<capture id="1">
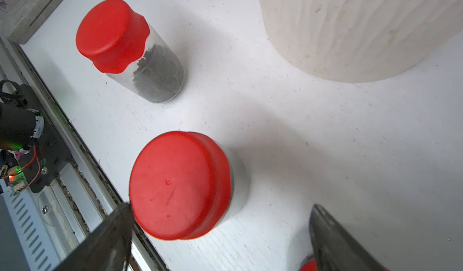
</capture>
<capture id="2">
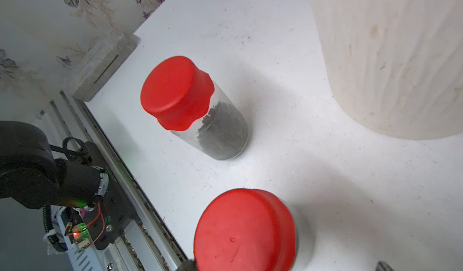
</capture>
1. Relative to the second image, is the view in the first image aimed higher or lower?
Lower.
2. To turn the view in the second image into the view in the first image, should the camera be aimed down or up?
Down.
